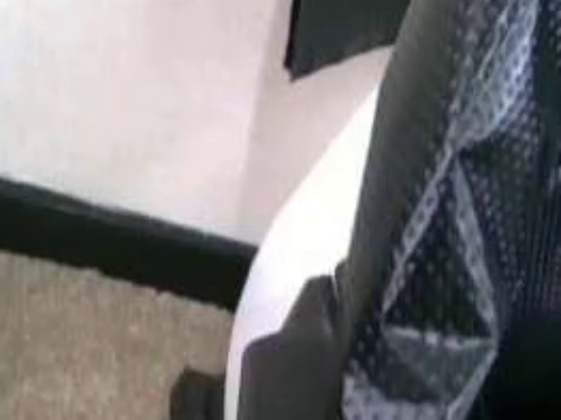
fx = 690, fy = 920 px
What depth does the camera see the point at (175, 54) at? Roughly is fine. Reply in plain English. Close to 423 mm.
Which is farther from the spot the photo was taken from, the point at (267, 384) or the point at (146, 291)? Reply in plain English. The point at (146, 291) is more distant.
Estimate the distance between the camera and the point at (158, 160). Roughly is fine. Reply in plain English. Looks like 468 mm.
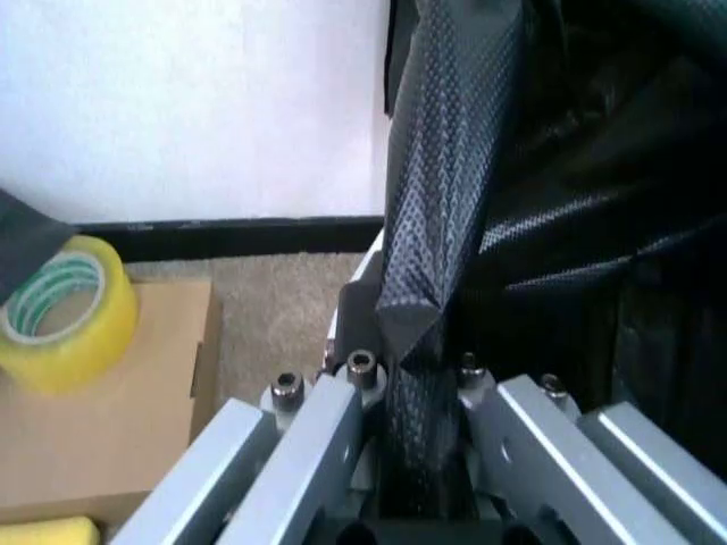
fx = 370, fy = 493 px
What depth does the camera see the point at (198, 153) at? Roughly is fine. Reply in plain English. Close to 424 mm.
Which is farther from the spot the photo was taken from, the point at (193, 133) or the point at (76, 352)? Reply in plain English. The point at (193, 133) is more distant.
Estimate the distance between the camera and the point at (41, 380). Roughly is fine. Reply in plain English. Looks like 328 mm.
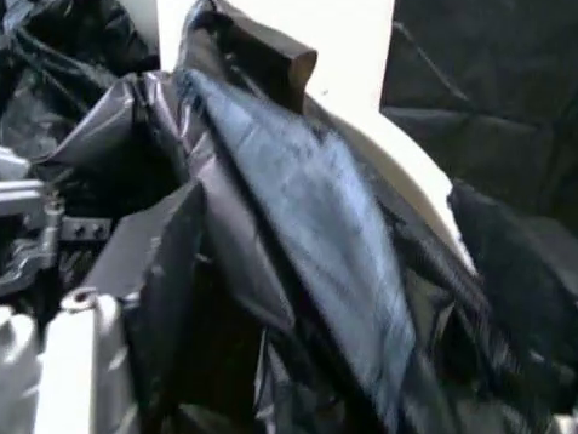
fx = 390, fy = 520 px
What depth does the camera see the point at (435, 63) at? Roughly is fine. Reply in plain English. Close to 363 mm.
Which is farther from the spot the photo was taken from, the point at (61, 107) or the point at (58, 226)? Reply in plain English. The point at (61, 107) is more distant.
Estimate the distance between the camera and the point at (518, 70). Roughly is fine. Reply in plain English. Looks like 349 mm.
